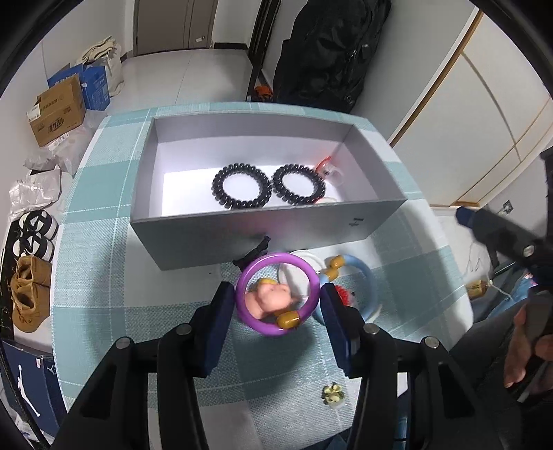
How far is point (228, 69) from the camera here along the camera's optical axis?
1.308m

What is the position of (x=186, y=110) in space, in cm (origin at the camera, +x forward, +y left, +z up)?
(23.9, 12.0, 15.5)

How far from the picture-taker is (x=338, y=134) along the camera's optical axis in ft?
0.636

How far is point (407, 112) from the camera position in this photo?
0.334m

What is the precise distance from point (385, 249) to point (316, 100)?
40.5cm

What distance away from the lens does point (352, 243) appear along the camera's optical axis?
7.36 inches

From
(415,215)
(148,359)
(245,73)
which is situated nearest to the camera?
(148,359)

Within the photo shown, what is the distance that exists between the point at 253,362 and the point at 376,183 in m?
0.171

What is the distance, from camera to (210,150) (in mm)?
174

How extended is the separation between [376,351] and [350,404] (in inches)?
4.03

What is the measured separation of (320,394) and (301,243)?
113mm

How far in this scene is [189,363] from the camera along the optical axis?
6.0cm

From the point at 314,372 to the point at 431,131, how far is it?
1.820 ft

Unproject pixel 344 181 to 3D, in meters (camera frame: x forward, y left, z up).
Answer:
(0.209, -0.070, 0.045)

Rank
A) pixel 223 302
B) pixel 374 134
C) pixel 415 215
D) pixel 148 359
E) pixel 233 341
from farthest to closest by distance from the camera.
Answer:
pixel 374 134, pixel 415 215, pixel 233 341, pixel 223 302, pixel 148 359

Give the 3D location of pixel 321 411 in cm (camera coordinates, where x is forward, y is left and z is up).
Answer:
(10.4, -3.2, -13.0)

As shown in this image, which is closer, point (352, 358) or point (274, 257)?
point (352, 358)

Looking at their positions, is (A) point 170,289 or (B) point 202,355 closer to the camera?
(B) point 202,355

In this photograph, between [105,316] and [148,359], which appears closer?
[148,359]

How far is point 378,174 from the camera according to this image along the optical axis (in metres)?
0.167

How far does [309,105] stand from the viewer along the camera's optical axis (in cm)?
46.0

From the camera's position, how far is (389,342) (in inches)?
2.51

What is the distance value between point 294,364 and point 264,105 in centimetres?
31.9
